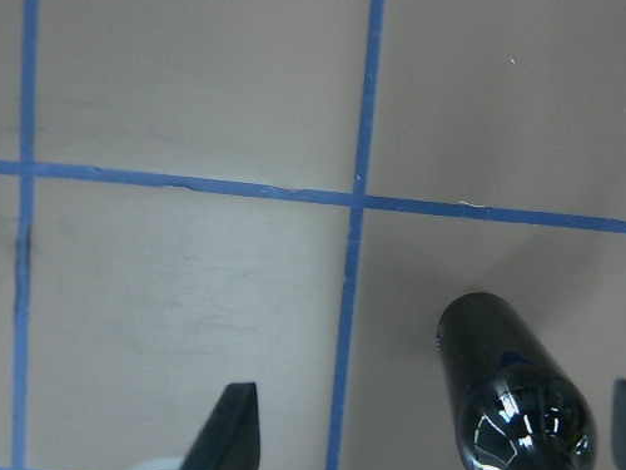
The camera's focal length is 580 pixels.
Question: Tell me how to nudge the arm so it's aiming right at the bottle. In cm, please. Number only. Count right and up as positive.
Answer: +5.6, -7.2

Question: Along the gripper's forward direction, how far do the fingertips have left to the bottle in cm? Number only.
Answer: 12.0

